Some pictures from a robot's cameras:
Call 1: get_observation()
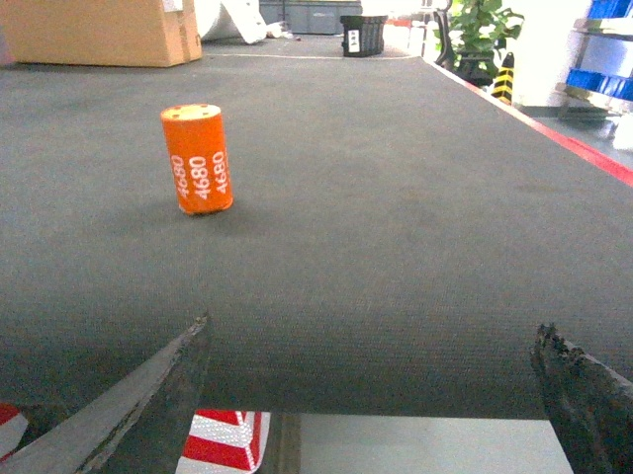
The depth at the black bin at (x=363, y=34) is 1370 millimeters.
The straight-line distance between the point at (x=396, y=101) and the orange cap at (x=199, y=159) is 561 millimeters.
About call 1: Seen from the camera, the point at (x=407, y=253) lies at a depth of 285 millimeters.
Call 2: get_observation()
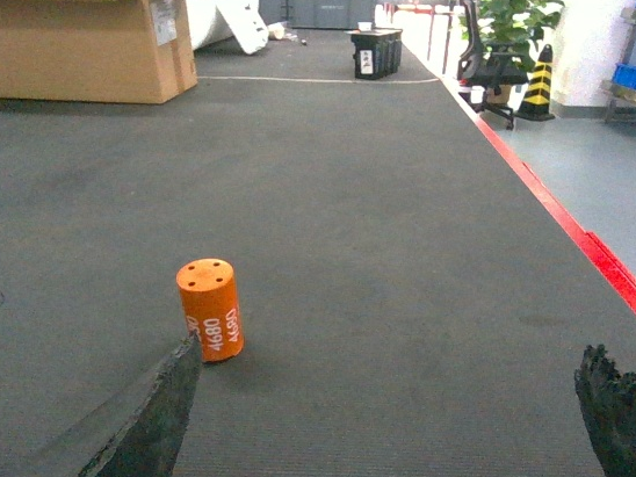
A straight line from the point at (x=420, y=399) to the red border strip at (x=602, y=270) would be 315 millimeters long.
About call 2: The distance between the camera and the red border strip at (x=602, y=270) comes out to 530 millimeters.
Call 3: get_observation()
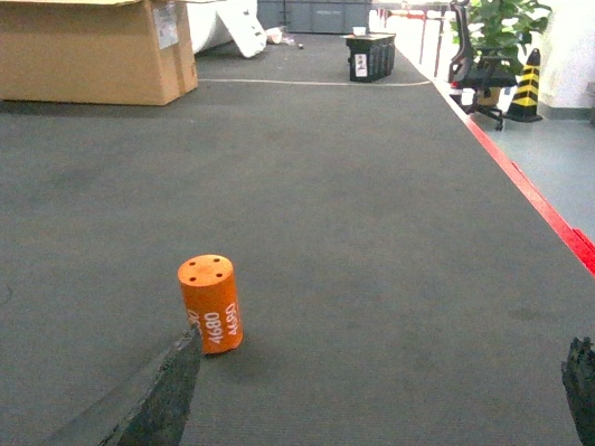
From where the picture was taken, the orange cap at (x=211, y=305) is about 366 millimeters away.
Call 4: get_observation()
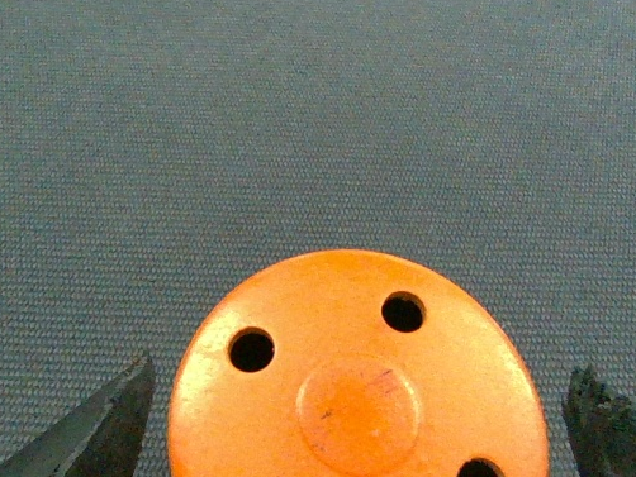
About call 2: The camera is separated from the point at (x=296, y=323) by 443 millimeters.
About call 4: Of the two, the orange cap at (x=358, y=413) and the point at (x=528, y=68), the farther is the point at (x=528, y=68).
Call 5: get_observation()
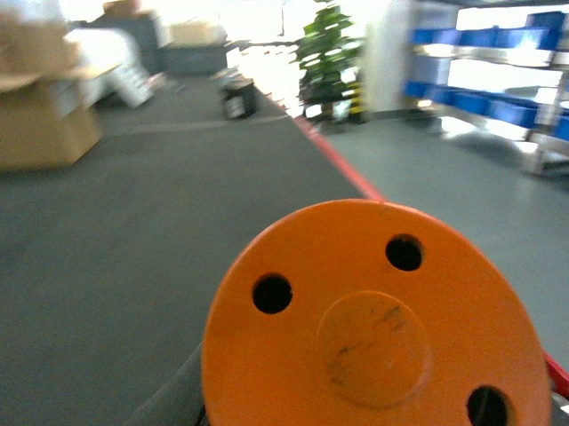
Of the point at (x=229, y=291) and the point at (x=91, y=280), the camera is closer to the point at (x=229, y=291).
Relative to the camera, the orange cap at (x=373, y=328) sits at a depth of 69 millimeters.
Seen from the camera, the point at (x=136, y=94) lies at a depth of 1787 millimeters.
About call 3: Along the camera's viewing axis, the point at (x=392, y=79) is 1534 millimeters out.
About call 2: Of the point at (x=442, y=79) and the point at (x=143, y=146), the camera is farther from the point at (x=442, y=79).
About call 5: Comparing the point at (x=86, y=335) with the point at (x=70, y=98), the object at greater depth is the point at (x=70, y=98).
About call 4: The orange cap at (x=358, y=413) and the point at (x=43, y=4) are 239 millimeters apart.
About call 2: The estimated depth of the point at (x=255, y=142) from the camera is 933 millimeters.
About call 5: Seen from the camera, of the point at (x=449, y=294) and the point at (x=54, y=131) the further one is the point at (x=54, y=131).
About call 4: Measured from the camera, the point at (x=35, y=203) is 166 millimeters away.
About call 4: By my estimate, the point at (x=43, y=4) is 226 millimeters from the camera.
